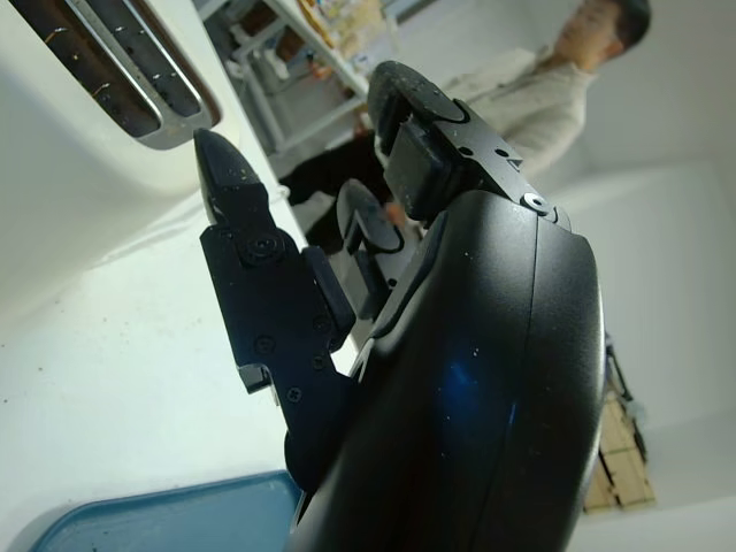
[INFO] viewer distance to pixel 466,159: 0.09 m.
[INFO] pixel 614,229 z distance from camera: 2.76 m.
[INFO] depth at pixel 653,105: 2.59 m.
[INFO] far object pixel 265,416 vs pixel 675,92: Pixel 675,92.
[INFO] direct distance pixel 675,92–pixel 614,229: 1.06 m.
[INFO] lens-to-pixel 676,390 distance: 2.65 m.
